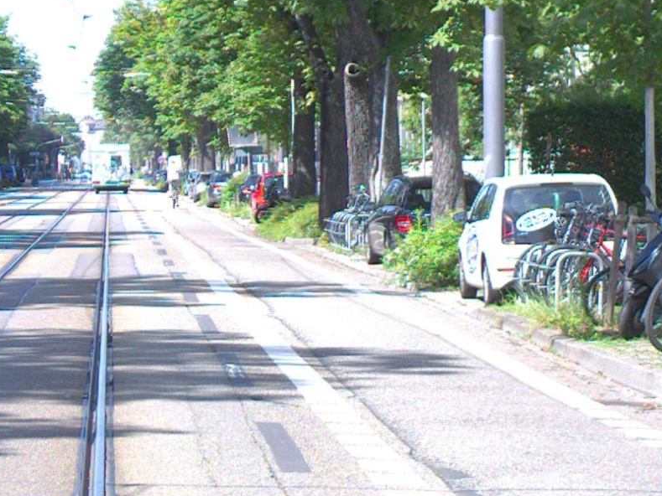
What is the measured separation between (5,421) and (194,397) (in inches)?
80.2

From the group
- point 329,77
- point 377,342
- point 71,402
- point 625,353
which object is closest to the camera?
point 71,402

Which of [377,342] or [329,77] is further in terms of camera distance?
[329,77]

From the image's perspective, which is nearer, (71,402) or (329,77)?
(71,402)

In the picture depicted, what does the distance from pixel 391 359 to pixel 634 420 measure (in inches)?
200

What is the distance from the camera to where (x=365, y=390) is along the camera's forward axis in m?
20.2

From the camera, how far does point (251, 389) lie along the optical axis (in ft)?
65.1

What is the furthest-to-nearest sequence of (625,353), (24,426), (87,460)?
(625,353) > (24,426) > (87,460)

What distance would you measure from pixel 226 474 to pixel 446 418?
12.6ft

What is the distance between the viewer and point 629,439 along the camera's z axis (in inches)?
672

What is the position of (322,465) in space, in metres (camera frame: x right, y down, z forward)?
(-0.05, 1.12, 14.90)

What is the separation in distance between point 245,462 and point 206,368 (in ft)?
21.1

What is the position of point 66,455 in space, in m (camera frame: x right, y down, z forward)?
(-1.40, 1.09, 15.16)

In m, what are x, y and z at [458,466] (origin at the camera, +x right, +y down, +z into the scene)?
(0.67, 1.14, 15.24)

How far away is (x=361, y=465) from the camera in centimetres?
1503

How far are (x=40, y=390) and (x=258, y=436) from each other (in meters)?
3.44

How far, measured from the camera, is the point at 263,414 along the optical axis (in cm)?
1801

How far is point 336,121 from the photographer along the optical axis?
73.2 metres

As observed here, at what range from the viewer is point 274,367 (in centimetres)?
2202

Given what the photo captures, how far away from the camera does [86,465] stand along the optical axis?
48.1 feet

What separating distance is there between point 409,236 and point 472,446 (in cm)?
2865

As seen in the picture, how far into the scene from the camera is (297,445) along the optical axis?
16.0 meters
